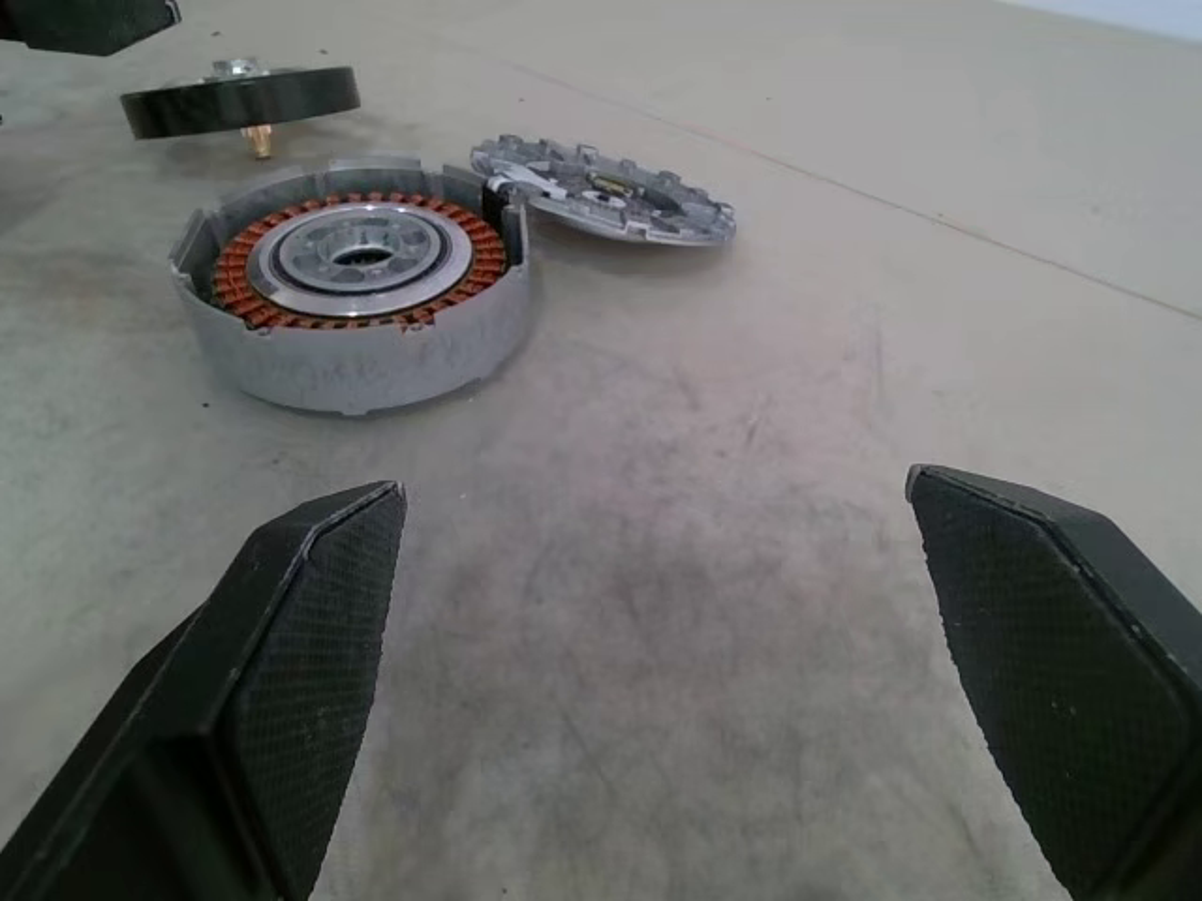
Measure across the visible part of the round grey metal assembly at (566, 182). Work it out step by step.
True size ≈ 9.3 cm
Opposite edges: (472, 152), (733, 235)
Size in pixels = sqrt((733 - 472)^2 + (235 - 152)^2) = 274 px
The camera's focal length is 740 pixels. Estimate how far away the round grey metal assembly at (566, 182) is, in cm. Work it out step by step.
Distance = focal length * true size / size in pixels = 740 * 9.3 / 274 = 25.1 cm
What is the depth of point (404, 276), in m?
0.20
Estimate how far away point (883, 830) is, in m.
0.12
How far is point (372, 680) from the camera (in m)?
0.09
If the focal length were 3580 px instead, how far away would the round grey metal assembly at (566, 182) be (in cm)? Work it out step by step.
Distance = focal length * true size / size in pixels = 3580 * 9.3 / 274 = 121.5 cm
